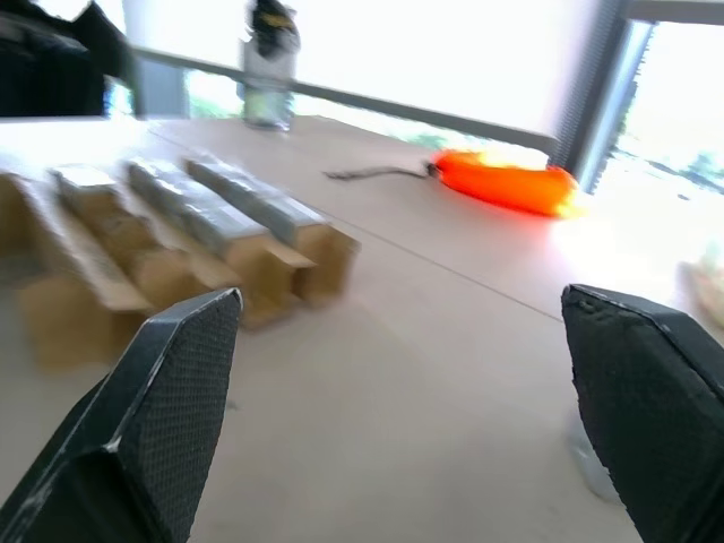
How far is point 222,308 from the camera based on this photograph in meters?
0.092

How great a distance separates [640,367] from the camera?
70 millimetres

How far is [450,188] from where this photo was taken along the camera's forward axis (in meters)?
0.584

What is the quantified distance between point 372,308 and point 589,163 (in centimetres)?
96.1

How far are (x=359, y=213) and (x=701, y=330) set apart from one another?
396 mm

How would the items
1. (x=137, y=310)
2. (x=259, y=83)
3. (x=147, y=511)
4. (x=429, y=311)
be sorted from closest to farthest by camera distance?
(x=147, y=511), (x=137, y=310), (x=429, y=311), (x=259, y=83)

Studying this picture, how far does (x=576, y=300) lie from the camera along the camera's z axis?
0.308ft

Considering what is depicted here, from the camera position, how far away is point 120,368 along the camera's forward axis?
0.215 ft

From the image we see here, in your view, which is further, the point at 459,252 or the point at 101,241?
the point at 459,252

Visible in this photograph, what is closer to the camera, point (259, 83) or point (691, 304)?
point (691, 304)

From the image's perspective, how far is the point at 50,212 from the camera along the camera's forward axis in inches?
10.44

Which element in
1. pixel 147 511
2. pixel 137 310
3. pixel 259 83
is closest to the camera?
pixel 147 511

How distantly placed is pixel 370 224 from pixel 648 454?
0.374 metres

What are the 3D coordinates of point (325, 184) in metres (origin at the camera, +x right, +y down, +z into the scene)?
(-0.039, -0.098, 0.523)

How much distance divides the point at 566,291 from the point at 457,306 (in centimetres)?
22.5

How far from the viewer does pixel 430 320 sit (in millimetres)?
297

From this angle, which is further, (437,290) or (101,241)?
(437,290)

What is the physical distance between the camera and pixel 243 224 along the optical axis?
0.855 feet

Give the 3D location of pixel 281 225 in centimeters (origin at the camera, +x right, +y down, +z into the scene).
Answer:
(-4.9, -2.7, 28.6)

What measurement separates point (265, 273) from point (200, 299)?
17.1cm

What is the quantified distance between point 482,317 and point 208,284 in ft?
0.606

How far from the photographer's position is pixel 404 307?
306mm

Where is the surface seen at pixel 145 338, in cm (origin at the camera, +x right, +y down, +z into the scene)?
(-3.4, 1.1, 7.1)
